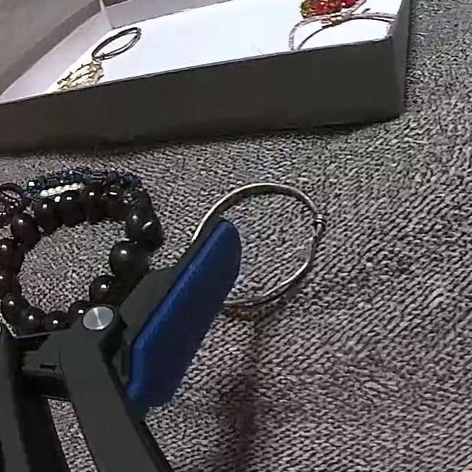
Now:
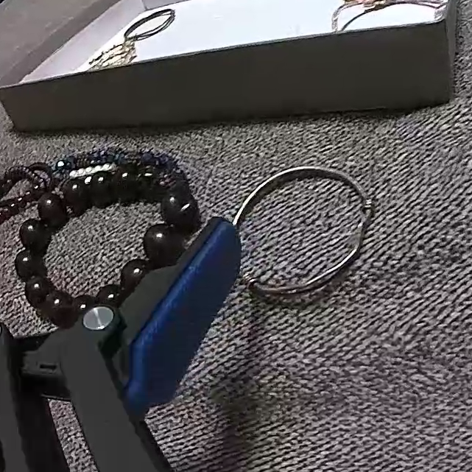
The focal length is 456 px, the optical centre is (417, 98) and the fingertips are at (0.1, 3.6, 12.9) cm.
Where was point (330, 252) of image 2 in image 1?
[284, 266]
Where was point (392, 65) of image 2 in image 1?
[343, 81]
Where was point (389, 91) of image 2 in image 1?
[341, 107]
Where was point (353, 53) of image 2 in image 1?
[307, 71]
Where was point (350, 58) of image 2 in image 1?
[304, 76]
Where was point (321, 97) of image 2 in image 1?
[277, 114]
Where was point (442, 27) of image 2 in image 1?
[389, 44]
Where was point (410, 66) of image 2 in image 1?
[361, 82]
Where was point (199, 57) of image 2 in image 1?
[163, 76]
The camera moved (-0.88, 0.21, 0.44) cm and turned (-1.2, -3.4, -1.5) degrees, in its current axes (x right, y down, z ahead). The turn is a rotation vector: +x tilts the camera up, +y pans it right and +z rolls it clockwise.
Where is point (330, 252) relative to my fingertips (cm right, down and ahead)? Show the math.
Match in image 1: (284, 266)
Lens distortion: too large to triangulate
Depth by eye ≈ 13.2 cm
Right of the camera ≈ -2.7 cm
Down from the camera ≈ 4.7 cm
From the fingertips = (right, down, depth) − fingertips = (-2.7, 4.7, 13.2) − (0.1, 3.6, 12.9) = (-2.8, 1.1, 0.3) cm
Is that point where the fingertips would close? maybe
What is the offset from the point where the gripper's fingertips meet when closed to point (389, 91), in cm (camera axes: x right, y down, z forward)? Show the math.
Match in image 1: (341, 107)
Lens distortion: small
Corrected for the turn = (341, 107) rotated by (1.2, 3.4, 1.5) degrees = (368, 96)
Shift in x = 368 − 389 = -21 px
Pixels from centre = 368 − 417 = -49 px
Depth = (focal length × move right − pixels from centre × move ahead) ÷ shift = (456 × (-0.88) − (-49) × 0.44) ÷ (-21) = (-401.28 − (-21.56)) ÷ (-21) = -379.72 ÷ (-21) = 18.1 cm
Right of the camera = (x − centre x) × depth ÷ focal length = (389 − 417) × 18.1 ÷ 456 = -1.1 cm
Down from the camera = (y − centre y) × depth ÷ focal length = (91 − 98) × 18.1 ÷ 456 = -0.3 cm
From the fingertips = (right, down, depth) − fingertips = (-1.1, -0.3, 18.1) − (0.1, 3.6, 12.9) = (-1.2, -3.9, 5.2) cm
Is that point where the fingertips would close? no
